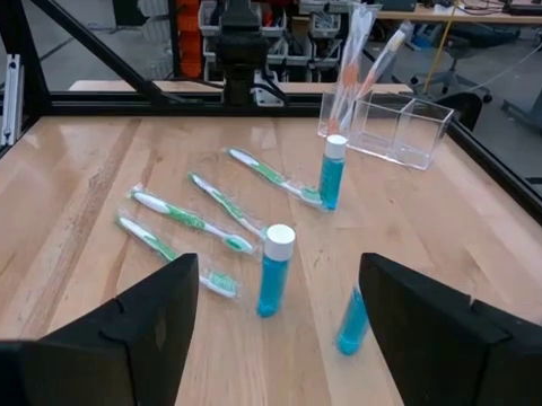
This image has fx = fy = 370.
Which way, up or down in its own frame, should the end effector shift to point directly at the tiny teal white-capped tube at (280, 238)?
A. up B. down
B
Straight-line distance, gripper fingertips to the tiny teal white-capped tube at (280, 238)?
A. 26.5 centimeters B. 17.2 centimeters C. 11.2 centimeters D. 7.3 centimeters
B
